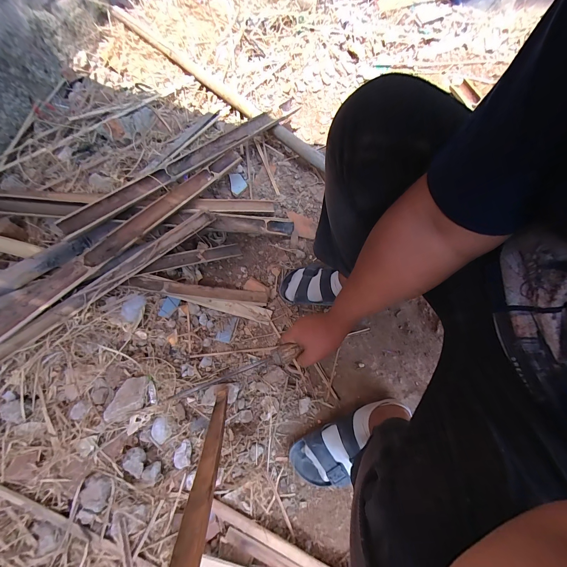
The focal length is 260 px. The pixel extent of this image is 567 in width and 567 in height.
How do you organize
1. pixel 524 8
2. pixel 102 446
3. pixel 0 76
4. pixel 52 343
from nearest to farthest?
pixel 102 446 → pixel 52 343 → pixel 0 76 → pixel 524 8

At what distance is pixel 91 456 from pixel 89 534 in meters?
0.141

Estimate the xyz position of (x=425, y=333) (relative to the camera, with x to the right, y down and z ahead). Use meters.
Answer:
(0.363, 0.129, 0.679)

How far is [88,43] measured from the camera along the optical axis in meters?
1.205

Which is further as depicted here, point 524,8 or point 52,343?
point 524,8

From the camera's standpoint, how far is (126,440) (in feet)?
2.012

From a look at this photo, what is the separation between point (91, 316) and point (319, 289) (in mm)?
580

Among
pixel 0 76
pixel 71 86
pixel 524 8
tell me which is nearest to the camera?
pixel 0 76

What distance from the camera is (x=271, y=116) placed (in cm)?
89.4

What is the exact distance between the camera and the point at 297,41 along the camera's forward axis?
1207mm

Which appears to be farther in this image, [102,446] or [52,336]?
[52,336]

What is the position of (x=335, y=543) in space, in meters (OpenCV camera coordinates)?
(0.105, 0.527, 0.537)

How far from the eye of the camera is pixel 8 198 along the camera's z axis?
72.6 cm

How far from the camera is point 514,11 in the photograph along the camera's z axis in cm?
123.5

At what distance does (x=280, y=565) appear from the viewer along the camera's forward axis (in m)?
0.500

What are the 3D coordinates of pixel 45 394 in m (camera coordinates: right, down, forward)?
(-0.560, 0.261, 0.622)

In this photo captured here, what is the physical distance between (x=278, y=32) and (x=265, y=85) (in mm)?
426

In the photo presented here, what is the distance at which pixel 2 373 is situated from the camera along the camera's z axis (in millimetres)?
627

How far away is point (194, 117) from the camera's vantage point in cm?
101.0

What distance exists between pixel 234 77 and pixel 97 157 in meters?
0.614

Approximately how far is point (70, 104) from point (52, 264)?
0.818 meters

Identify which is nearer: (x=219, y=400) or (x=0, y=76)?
(x=219, y=400)

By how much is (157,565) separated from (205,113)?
128.7 cm
